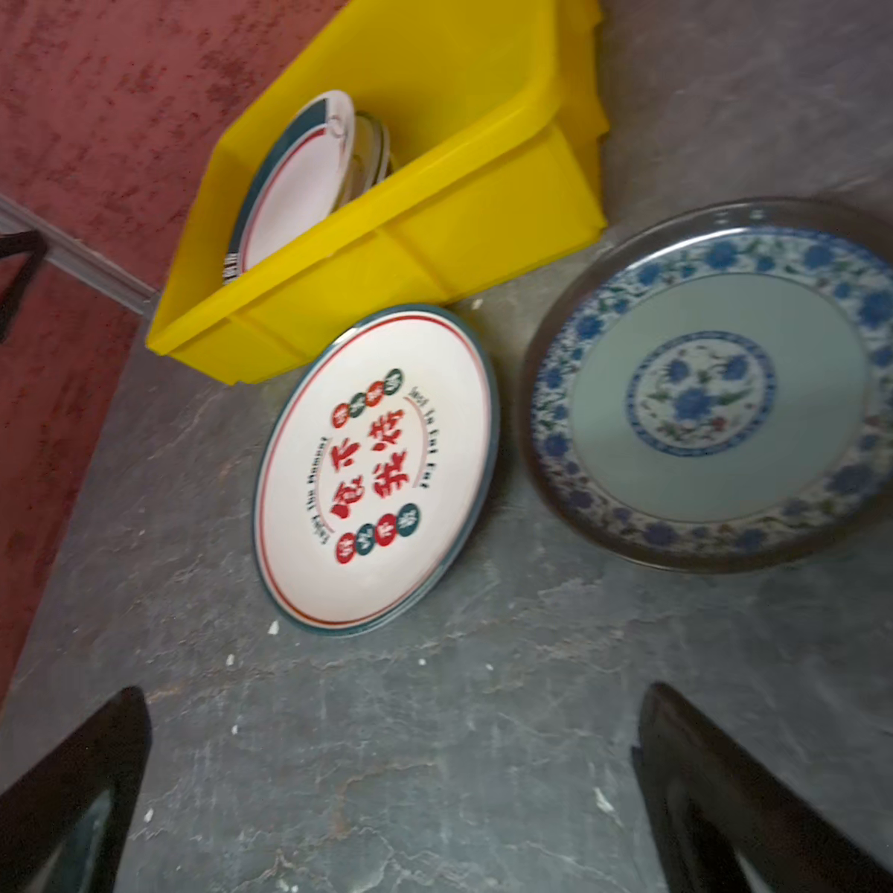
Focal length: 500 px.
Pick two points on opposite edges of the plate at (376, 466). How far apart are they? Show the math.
True span ~ 19.2 cm
Edge pixels: (308, 628), (443, 311)
Span in pixels = sqrt((443 - 308)**2 + (628 - 311)**2) = 345 px
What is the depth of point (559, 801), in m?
0.193
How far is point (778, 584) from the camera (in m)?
0.175
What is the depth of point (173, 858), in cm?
32.0
